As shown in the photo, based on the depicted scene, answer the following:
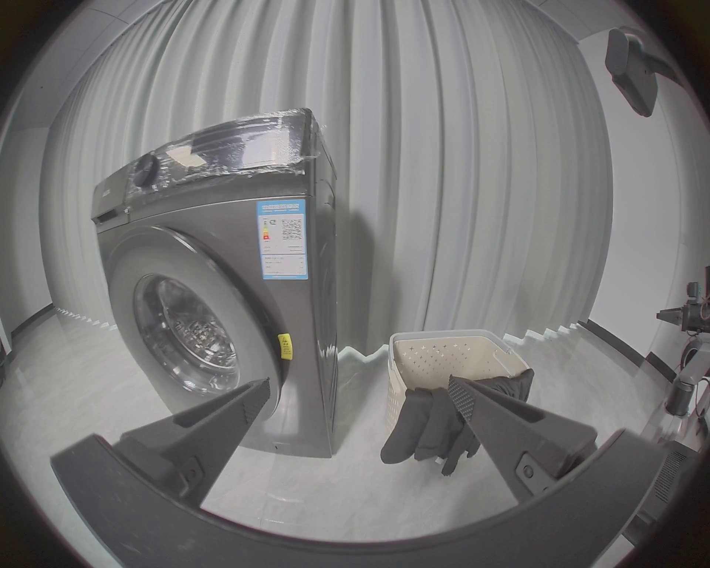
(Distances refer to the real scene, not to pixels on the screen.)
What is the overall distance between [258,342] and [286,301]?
0.245 ft

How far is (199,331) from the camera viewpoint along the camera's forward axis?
418 millimetres

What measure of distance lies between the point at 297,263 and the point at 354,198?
1.983 ft

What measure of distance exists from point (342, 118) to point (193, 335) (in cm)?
92.0

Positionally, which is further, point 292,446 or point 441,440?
point 292,446

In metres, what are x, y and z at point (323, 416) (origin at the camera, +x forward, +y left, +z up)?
(0.377, 0.069, -0.299)

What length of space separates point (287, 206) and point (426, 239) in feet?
2.206

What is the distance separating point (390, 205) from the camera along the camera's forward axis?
29.71 inches

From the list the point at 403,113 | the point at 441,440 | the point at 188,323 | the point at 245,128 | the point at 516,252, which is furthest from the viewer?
the point at 516,252

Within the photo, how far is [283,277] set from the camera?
10.43 inches

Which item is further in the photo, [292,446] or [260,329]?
[292,446]

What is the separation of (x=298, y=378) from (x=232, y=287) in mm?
209

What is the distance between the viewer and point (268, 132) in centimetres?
19.5

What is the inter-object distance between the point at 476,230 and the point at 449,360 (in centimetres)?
62.9

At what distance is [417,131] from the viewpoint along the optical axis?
2.135 ft

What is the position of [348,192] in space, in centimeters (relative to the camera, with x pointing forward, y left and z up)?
(75.6, 2.5, 38.2)

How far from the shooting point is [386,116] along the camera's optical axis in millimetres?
599

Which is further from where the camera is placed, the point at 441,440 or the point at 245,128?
the point at 441,440

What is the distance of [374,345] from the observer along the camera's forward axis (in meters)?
0.945

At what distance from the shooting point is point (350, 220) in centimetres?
79.6

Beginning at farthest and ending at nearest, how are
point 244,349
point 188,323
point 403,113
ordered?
1. point 403,113
2. point 188,323
3. point 244,349

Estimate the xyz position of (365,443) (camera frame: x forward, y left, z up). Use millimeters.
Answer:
(529, -37, -537)

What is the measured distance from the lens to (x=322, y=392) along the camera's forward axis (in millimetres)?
354
